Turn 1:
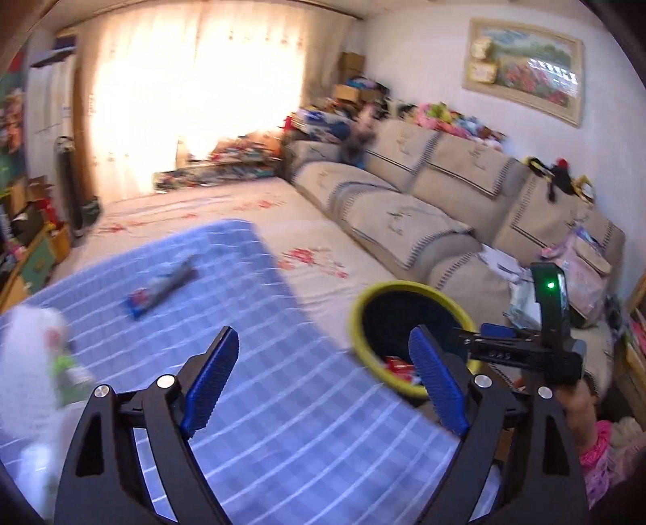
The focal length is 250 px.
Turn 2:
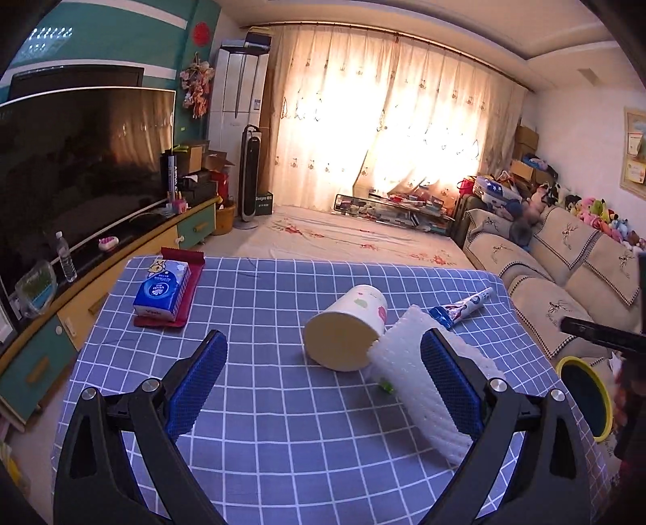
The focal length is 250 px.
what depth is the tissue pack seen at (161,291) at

Its depth is about 0.24 m.

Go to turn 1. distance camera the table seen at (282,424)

The depth is 0.19 m.

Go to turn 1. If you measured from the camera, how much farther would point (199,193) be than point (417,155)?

0.26 m more distance.

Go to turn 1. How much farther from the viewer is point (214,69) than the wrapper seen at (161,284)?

My estimate is 1.47 m.

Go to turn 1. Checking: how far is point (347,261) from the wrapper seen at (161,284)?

It's about 1.14 m.

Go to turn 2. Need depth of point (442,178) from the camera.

2.46 m from the camera.

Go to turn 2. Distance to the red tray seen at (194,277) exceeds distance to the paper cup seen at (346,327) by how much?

The red tray seen at (194,277) is 0.08 m farther back.

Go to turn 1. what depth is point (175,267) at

Roughly 0.29 m.

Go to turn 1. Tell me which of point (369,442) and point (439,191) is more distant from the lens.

Point (439,191) is further.

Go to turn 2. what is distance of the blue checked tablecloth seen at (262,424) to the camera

It's 0.17 m away.

